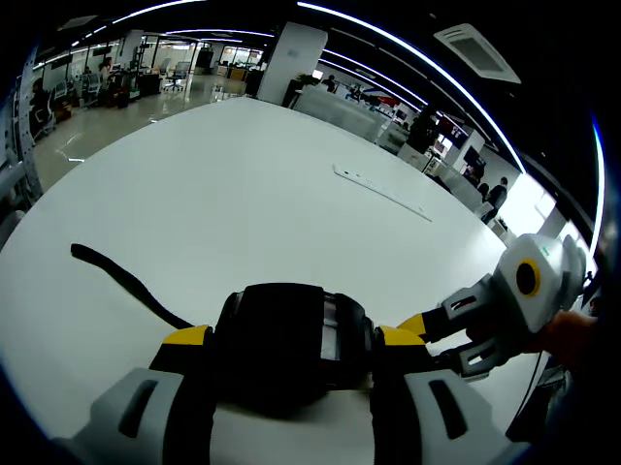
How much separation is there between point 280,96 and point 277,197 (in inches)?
201.17

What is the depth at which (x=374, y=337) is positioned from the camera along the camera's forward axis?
9.3cm

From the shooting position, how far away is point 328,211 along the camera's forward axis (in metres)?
0.305

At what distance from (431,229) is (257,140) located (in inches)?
18.00

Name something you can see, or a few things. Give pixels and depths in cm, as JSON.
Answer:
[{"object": "black tape-measure case", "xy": [277, 318], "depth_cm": 7.8}]

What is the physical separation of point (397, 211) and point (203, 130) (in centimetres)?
46.8

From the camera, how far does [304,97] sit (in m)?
0.871

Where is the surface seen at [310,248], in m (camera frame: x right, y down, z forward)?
(0.010, 0.015, 0.236)

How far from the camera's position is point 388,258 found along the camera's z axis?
277 millimetres

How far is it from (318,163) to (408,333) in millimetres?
405

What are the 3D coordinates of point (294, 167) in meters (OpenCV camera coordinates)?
(-0.015, -0.130, 0.376)

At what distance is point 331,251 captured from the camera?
24.5cm

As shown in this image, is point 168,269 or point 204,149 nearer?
point 168,269

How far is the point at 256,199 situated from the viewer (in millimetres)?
265

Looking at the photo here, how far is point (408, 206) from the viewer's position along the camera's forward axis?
45.9 centimetres

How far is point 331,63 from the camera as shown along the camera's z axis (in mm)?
4441

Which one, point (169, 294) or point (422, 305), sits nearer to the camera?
point (169, 294)

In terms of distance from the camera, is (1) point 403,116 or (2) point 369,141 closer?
(2) point 369,141
